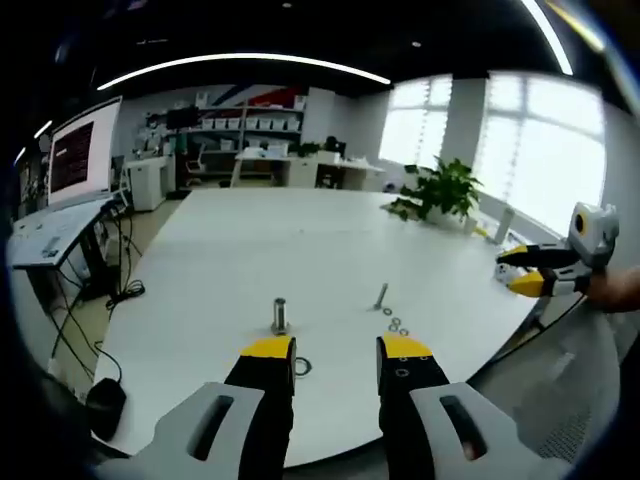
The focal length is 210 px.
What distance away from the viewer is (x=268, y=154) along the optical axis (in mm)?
2803

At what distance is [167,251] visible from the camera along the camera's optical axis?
44.1cm

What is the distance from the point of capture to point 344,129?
4.908 m

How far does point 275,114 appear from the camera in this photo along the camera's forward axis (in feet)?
13.916

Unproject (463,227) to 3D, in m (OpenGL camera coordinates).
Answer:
(0.757, 0.100, -1.062)

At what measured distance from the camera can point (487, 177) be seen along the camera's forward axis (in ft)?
6.617

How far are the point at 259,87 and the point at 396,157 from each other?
3.722 m

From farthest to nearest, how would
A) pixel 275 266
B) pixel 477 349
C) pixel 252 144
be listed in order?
pixel 252 144 > pixel 275 266 > pixel 477 349

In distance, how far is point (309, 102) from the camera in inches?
171.82

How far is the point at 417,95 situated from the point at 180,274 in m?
4.271

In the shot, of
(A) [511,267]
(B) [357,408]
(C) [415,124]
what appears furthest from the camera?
(C) [415,124]

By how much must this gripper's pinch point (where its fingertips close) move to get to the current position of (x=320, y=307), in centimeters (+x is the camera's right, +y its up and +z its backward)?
(-2.1, -6.7, -26.1)

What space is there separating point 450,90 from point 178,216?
3.588 metres

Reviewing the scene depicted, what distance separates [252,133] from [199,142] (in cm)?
130.7

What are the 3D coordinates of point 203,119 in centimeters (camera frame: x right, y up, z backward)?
(-301.3, 291.2, -360.5)

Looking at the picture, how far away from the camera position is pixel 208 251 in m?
0.481

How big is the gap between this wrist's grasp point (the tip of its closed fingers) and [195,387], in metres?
0.239

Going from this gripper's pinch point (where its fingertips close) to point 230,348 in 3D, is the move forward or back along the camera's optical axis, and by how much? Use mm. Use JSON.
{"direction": "forward", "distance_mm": 142}

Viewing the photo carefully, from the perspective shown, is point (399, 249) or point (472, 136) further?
point (472, 136)

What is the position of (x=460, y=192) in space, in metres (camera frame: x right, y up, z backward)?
(0.592, 0.243, -0.837)

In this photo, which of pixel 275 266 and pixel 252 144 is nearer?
pixel 275 266

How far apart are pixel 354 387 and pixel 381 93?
17.138ft

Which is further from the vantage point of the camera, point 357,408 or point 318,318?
point 318,318

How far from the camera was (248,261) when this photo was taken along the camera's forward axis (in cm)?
47.7

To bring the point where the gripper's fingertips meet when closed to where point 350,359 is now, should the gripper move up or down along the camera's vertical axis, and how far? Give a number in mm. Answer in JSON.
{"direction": "down", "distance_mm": 125}

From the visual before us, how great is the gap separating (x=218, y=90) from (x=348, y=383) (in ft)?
19.038

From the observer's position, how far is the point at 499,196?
1893mm
